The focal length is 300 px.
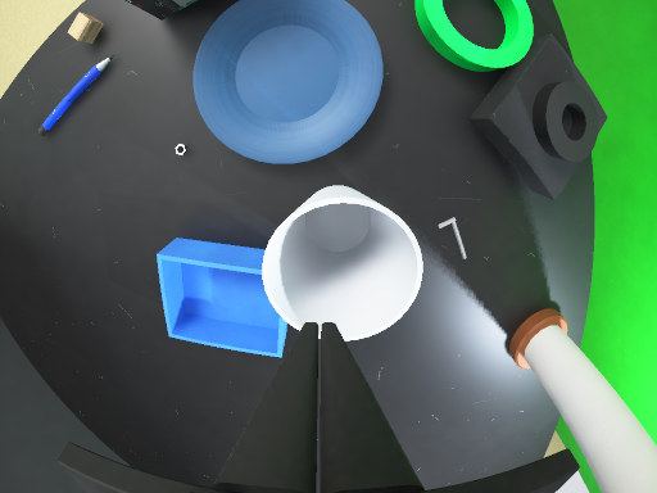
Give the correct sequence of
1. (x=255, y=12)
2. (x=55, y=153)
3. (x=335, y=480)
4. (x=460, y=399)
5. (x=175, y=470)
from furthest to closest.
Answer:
(x=175, y=470), (x=460, y=399), (x=55, y=153), (x=255, y=12), (x=335, y=480)

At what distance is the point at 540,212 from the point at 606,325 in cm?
53.2

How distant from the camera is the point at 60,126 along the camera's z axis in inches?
8.76

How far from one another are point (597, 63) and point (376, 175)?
491mm

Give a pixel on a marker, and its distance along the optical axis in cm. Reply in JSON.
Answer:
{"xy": [73, 95], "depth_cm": 20.3}

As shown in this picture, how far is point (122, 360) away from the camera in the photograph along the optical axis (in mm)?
343

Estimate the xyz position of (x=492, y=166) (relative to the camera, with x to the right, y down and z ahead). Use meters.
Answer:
(0.154, -0.076, 0.247)

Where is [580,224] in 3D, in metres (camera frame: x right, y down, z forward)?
(0.299, -0.027, 0.266)

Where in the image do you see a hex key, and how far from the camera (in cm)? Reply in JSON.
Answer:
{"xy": [457, 234], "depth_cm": 26.8}

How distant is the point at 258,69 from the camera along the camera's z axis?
0.702 feet

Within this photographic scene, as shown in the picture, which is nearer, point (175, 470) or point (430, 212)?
point (430, 212)

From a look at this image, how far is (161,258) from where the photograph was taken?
236 mm

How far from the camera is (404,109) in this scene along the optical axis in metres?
0.23

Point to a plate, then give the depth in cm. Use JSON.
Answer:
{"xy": [288, 77], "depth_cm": 21.7}

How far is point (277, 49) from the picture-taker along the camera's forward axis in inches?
8.17

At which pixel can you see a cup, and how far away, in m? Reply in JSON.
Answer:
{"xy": [343, 265], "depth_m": 0.254}

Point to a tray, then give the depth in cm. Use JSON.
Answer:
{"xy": [218, 297], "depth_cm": 29.5}

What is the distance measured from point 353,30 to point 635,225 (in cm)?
57.7

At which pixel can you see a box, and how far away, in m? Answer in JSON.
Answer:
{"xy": [515, 114], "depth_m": 0.192}

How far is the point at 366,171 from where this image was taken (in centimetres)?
25.1

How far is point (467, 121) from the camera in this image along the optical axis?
232 millimetres

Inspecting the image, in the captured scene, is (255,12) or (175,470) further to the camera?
(175,470)

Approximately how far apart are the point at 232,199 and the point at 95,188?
0.17 meters
